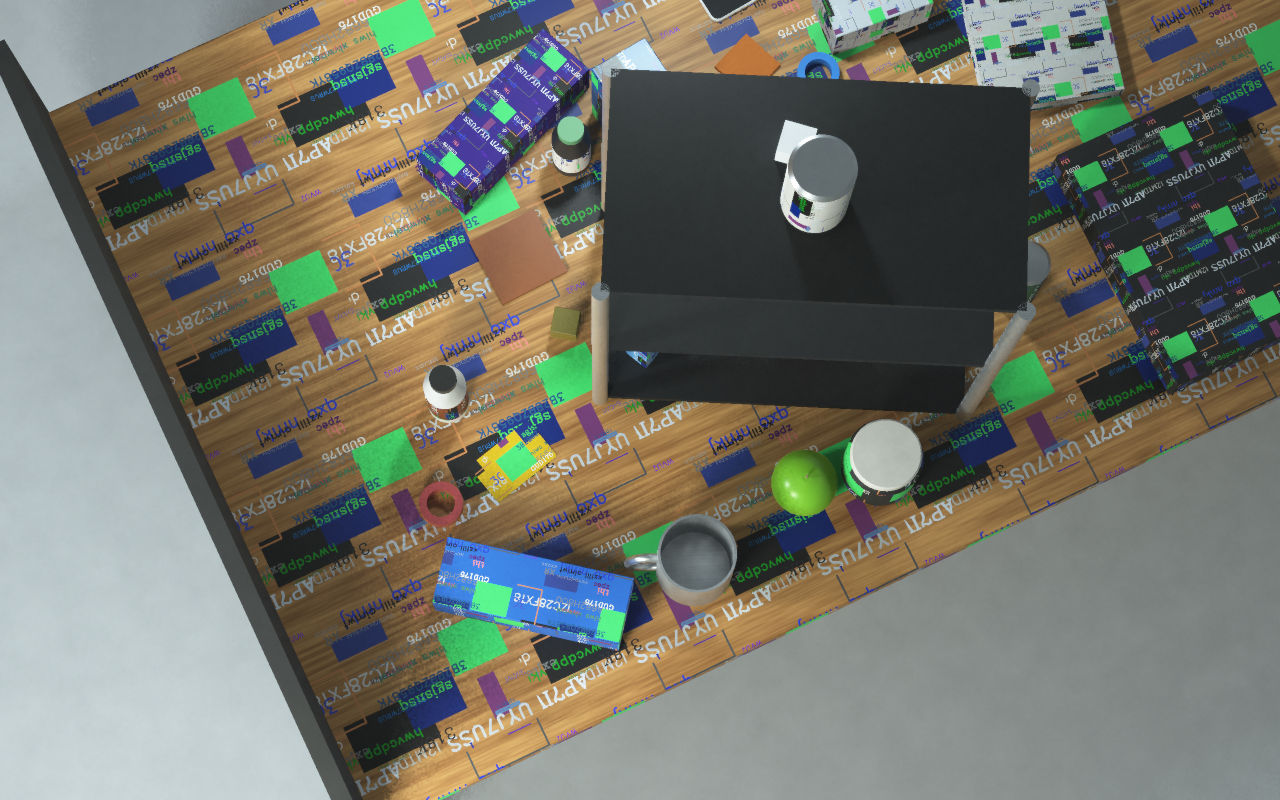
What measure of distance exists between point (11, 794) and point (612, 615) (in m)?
1.065

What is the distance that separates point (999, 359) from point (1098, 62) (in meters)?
0.545

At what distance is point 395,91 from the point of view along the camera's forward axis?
11.283 ft

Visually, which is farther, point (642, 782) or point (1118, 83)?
point (642, 782)

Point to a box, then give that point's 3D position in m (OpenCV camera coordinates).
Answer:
[533,593], at (-0.117, 0.213, 3.251)

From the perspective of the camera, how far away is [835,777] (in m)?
3.911

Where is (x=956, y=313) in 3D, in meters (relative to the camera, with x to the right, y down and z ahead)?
(0.336, -0.092, 3.126)

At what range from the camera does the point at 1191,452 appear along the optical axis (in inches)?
157.71

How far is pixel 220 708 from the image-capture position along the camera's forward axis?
3918 mm

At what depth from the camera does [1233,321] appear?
10.963ft

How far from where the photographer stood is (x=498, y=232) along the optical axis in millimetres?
3403

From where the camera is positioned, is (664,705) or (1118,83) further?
(664,705)

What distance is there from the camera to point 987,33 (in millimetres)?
3435

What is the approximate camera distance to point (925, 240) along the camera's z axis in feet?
9.457

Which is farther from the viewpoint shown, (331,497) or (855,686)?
(855,686)

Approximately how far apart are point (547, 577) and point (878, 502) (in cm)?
38.5

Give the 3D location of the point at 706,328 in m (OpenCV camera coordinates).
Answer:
(0.070, -0.076, 3.119)

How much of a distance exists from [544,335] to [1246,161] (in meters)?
0.829
